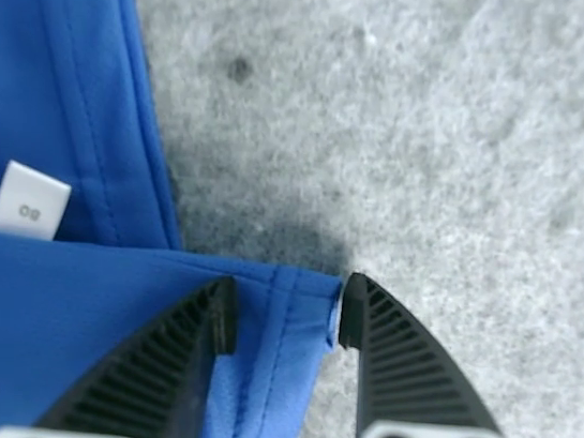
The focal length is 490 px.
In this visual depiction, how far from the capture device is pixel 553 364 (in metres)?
0.15

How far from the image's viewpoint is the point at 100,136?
0.14 m

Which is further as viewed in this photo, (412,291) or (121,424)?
(412,291)

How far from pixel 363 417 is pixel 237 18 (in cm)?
10.4

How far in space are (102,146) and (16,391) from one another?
2.75 inches

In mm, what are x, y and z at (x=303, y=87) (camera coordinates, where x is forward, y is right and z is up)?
(134, 3, 37)

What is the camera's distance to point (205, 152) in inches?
5.53

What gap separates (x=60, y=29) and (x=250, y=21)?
0.167ft

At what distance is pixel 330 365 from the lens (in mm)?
152

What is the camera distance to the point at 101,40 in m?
0.13

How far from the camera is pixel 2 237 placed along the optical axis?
0.430 feet

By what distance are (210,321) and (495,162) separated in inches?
3.44

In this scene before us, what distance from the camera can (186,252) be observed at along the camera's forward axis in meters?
0.15

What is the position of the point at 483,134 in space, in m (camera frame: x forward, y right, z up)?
(0.133, 0.052, 0.023)

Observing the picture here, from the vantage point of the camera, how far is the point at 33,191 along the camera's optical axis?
0.13 meters

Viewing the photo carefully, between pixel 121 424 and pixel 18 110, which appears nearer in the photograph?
pixel 121 424

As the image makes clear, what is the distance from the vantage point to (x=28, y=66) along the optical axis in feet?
0.43

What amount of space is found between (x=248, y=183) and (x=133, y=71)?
1.76 inches

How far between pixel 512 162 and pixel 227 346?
0.09 meters

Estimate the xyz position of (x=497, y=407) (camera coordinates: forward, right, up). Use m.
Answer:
(0.150, 0.062, -0.056)

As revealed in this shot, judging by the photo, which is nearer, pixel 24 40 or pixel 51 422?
pixel 51 422
